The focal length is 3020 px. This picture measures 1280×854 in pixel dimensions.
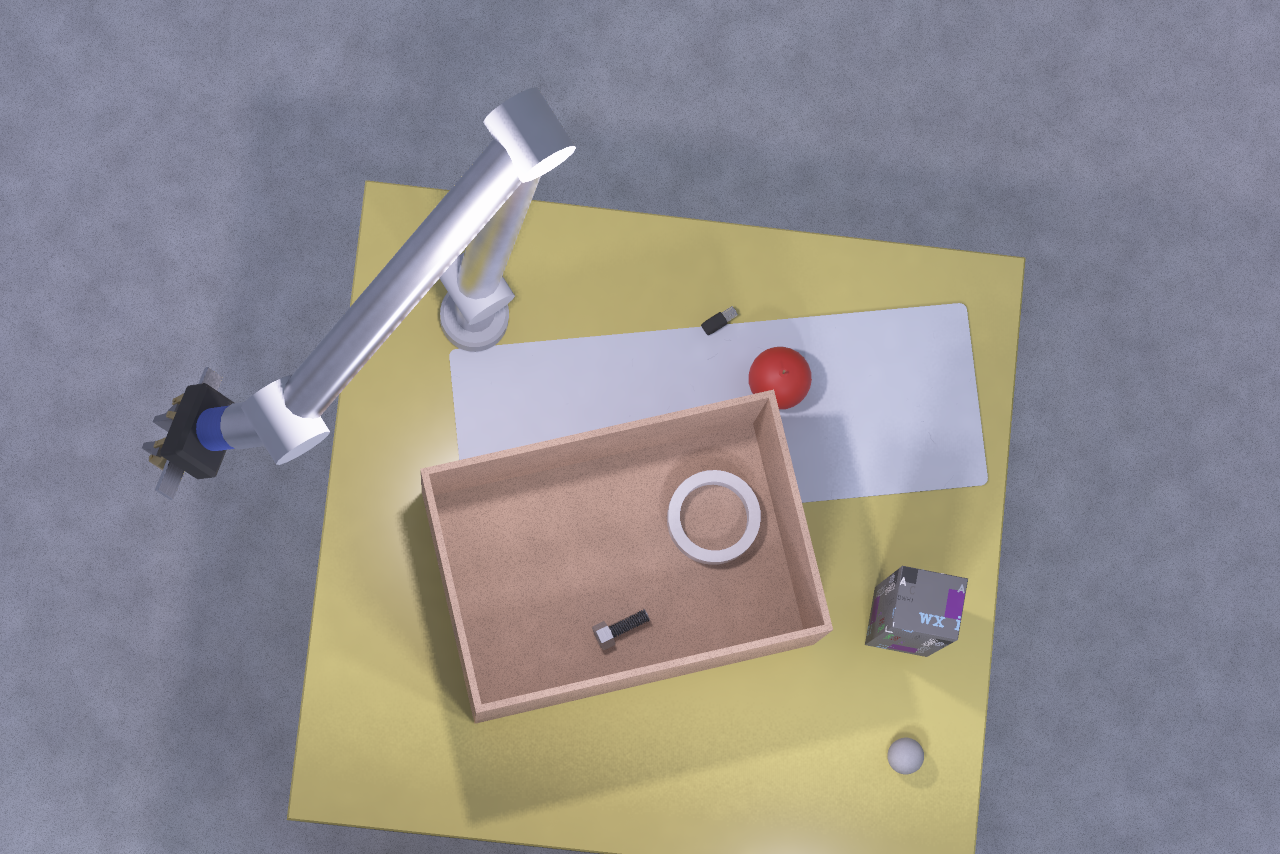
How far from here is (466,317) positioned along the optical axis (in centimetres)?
315.0

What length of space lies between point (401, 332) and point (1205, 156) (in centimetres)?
154.7

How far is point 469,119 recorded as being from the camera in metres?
4.337

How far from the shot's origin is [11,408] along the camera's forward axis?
4.227 meters

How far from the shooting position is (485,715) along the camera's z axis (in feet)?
10.410

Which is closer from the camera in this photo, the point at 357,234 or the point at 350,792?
the point at 350,792

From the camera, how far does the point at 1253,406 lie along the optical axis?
434.2 centimetres

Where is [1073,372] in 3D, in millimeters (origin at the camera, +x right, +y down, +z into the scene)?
(622, -78, 4333)

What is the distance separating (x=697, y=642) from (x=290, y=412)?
70.6 centimetres

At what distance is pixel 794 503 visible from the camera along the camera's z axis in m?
3.160

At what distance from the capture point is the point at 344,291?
428.4 centimetres

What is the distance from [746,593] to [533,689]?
0.256 m

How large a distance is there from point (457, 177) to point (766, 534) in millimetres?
1180

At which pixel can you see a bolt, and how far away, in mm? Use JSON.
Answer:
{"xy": [618, 628], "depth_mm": 3275}

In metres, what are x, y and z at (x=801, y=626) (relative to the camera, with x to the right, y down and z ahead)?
(0.177, 0.218, 3.305)

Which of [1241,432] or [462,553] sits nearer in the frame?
[462,553]

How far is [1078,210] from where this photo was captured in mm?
4372

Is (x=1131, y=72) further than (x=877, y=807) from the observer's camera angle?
Yes
